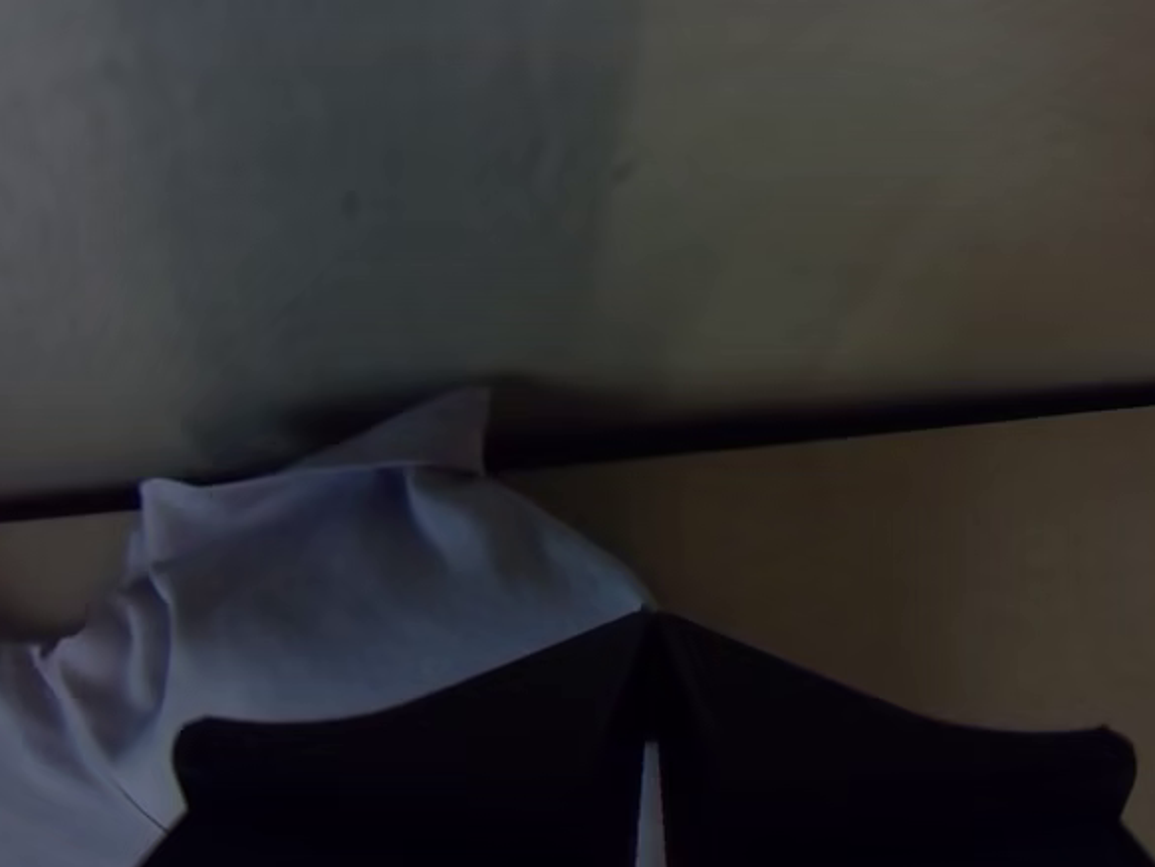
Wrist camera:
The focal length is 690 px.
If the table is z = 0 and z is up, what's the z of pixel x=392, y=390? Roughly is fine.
approx. 1 in
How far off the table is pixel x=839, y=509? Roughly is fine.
approx. 0 in
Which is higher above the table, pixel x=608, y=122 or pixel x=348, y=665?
pixel x=608, y=122
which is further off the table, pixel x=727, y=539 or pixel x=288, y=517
pixel x=288, y=517
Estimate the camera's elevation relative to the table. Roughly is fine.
approx. 7 in
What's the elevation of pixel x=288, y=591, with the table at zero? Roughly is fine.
approx. 1 in
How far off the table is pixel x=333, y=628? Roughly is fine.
approx. 1 in
